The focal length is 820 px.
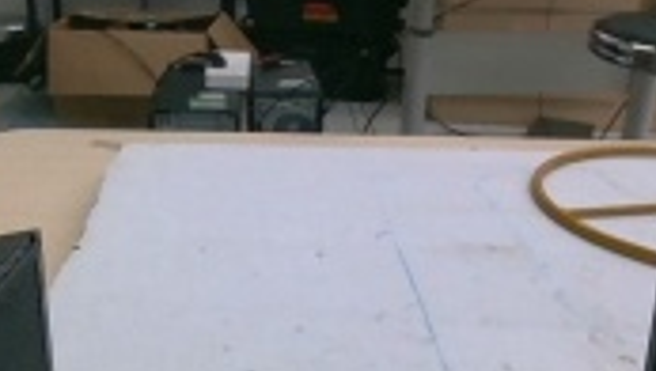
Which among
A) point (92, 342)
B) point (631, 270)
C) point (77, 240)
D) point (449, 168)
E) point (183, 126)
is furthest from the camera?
point (183, 126)

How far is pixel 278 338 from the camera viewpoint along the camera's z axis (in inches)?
10.53

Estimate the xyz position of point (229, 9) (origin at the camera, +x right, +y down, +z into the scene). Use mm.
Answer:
(-368, -645, 3052)

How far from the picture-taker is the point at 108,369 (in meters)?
0.246

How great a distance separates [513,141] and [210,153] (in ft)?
0.579

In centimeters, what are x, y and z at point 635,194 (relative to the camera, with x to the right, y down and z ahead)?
(14.7, 0.5, 40.7)

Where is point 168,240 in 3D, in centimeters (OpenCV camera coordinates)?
(-6.6, 2.3, 33.3)

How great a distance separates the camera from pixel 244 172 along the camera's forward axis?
1.354 ft

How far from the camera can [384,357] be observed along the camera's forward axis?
0.261 m

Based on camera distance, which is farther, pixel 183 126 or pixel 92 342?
pixel 183 126

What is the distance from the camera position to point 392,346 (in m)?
0.267

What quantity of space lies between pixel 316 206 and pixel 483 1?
228.9 centimetres

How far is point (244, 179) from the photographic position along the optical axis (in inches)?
15.81

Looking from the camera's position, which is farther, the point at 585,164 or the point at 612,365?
the point at 585,164

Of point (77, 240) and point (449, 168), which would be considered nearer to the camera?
point (77, 240)

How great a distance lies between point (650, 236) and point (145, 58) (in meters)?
2.252

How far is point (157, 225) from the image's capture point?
0.345 m

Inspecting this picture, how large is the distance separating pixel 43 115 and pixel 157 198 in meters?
2.391

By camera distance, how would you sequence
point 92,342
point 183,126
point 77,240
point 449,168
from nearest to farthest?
point 92,342 < point 77,240 < point 449,168 < point 183,126

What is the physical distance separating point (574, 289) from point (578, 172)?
13.8cm

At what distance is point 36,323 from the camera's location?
93 millimetres

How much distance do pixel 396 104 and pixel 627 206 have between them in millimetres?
2492

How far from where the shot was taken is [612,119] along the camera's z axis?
270.9 cm
